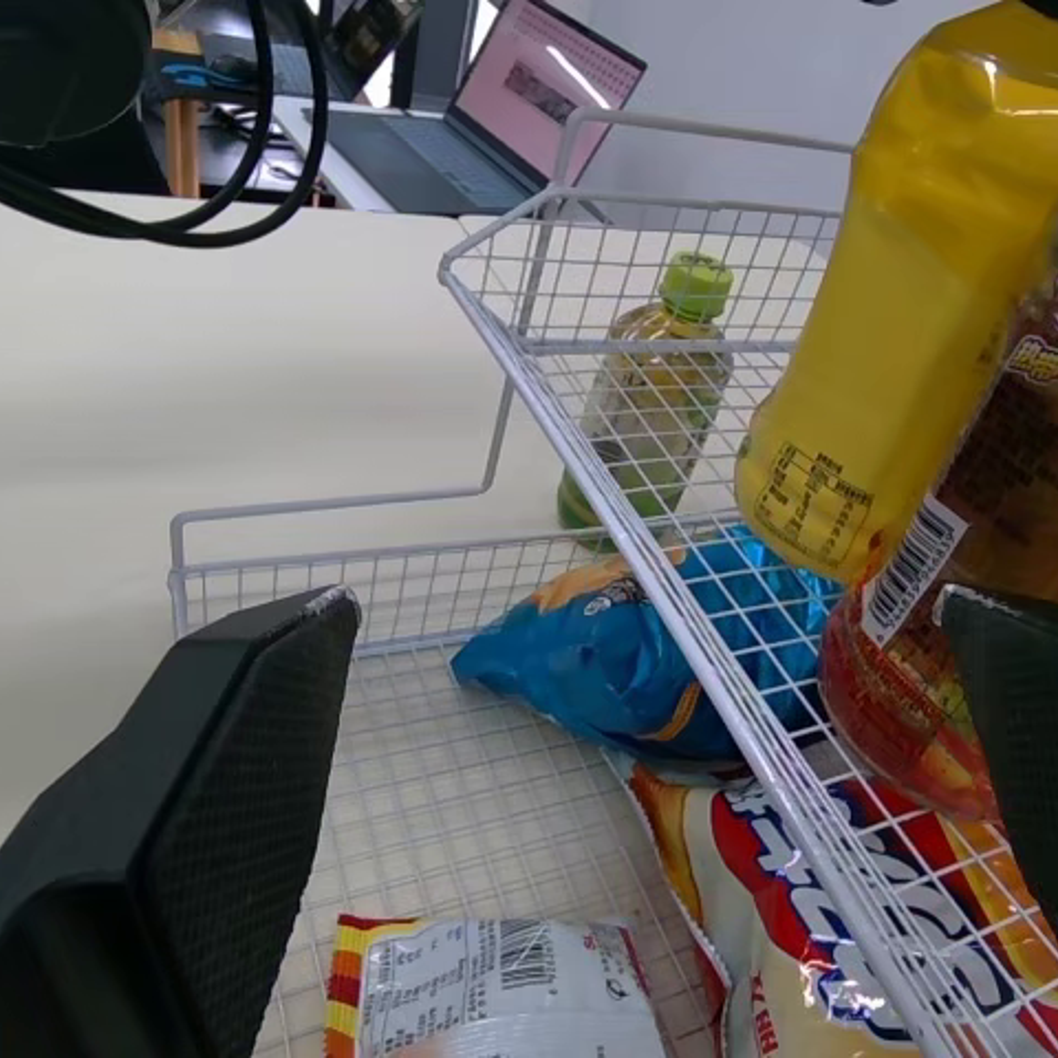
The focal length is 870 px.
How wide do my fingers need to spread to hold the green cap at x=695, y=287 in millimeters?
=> 28 millimeters
